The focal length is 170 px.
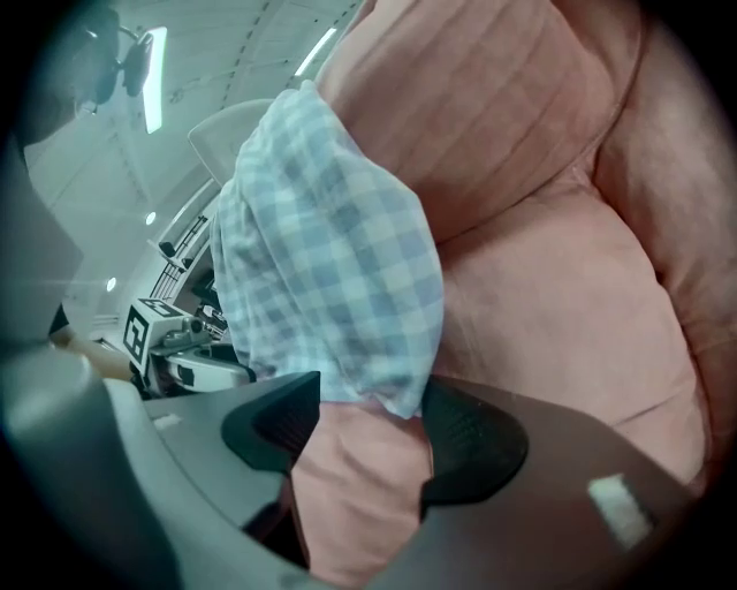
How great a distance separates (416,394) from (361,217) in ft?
0.302

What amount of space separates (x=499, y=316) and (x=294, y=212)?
0.138 meters

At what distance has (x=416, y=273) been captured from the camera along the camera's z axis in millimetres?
73

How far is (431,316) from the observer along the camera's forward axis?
7.5 centimetres

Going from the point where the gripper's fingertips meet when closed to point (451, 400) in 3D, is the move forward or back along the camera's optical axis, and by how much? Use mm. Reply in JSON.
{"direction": "back", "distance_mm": 46}

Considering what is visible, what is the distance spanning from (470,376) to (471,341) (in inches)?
0.94

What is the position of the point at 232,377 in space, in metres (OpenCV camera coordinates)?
(-0.137, 0.088, 0.127)

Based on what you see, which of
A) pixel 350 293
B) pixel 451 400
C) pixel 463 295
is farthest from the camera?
pixel 463 295

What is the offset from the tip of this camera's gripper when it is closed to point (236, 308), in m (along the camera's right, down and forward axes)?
(-0.116, -0.033, 0.024)

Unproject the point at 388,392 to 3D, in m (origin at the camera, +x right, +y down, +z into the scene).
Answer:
(0.008, 0.059, 0.087)

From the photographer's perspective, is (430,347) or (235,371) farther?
(235,371)

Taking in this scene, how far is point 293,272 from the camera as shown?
95 mm

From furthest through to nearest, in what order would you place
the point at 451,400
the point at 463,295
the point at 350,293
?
the point at 463,295 > the point at 350,293 > the point at 451,400

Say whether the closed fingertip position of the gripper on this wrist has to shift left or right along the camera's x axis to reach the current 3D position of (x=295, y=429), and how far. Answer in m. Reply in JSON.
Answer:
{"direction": "left", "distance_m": 0.028}

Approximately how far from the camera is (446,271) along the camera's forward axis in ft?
0.424

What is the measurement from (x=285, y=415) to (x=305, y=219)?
0.094 metres

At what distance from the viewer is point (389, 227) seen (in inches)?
2.87

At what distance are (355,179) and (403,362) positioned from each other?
90 mm

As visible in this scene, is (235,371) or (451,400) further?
(235,371)

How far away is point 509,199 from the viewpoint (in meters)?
0.095

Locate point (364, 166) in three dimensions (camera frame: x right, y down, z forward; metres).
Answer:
(-0.004, -0.056, 0.070)

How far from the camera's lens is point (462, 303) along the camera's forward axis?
113mm

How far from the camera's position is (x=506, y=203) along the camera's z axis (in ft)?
0.319

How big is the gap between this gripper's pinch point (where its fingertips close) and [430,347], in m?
0.052

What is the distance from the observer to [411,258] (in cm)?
7.3

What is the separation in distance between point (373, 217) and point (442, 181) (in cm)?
6.3
